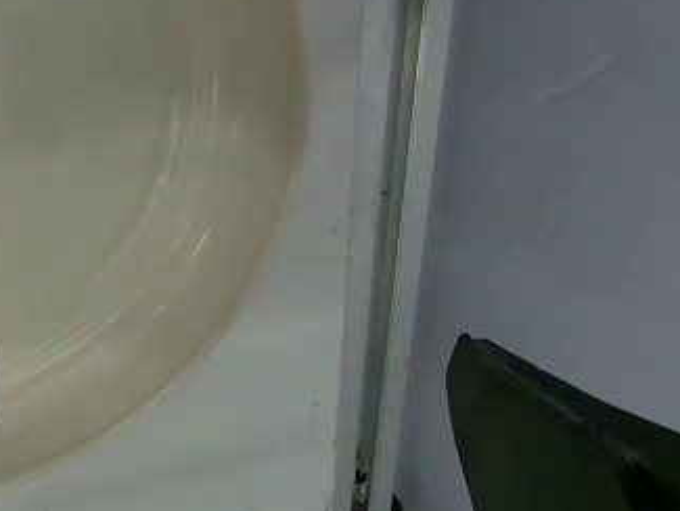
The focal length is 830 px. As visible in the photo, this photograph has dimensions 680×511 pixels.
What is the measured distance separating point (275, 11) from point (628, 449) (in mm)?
141

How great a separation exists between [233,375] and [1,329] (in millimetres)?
74

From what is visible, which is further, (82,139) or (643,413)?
(643,413)

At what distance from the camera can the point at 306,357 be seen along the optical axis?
26.5cm

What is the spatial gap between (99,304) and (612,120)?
0.490ft

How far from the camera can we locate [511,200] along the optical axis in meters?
0.28

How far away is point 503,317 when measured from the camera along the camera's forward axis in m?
0.30

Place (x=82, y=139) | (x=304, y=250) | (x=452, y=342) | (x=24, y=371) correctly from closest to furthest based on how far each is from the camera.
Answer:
(x=82, y=139), (x=24, y=371), (x=304, y=250), (x=452, y=342)

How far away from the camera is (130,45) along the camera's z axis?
190 mm

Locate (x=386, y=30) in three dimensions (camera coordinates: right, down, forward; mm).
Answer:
(12, -63, 235)

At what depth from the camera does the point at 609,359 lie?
259 millimetres

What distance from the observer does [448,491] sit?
1.117ft

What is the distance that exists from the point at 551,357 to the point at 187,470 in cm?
12.4

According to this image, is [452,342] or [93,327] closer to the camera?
[93,327]

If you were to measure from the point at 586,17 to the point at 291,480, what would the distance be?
0.574ft

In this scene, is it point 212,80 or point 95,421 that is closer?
point 212,80

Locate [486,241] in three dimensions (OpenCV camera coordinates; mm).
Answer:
(49, -5, 292)

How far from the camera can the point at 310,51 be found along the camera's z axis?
0.698 ft

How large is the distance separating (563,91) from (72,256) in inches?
5.83

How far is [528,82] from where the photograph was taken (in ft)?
0.86

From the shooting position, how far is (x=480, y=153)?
0.918 feet

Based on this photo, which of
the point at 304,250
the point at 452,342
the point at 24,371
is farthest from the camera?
the point at 452,342

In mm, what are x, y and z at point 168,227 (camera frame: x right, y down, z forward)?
(-46, -8, 219)
